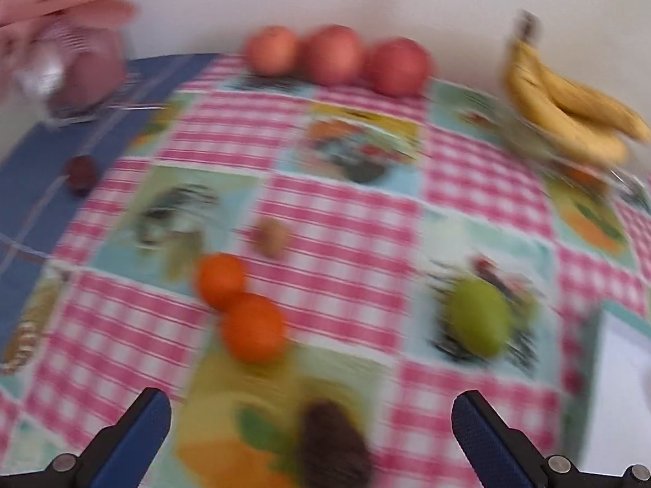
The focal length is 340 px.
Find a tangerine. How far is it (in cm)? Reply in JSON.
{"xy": [221, 279], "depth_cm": 19.4}
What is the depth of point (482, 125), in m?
0.314
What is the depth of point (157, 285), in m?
0.224
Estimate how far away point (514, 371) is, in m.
0.190
